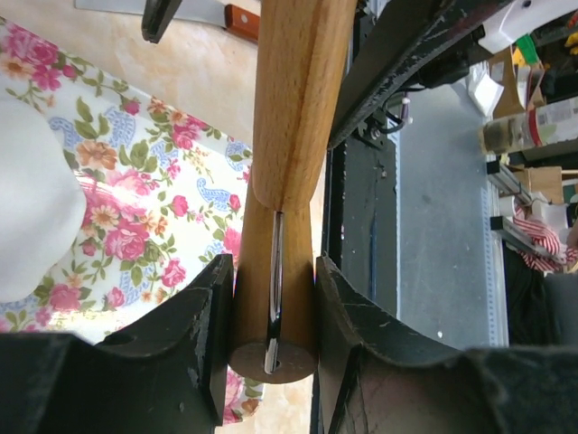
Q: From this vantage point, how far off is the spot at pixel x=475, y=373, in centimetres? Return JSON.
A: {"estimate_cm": 3.3}
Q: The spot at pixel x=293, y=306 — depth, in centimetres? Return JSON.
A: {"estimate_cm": 12.2}
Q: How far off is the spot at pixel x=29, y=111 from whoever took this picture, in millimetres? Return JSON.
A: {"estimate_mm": 198}
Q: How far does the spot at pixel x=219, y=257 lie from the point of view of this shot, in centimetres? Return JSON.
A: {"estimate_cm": 13.9}
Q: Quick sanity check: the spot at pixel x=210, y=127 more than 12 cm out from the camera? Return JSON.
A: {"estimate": true}
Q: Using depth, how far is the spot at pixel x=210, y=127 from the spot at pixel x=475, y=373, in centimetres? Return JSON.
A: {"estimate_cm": 29.1}
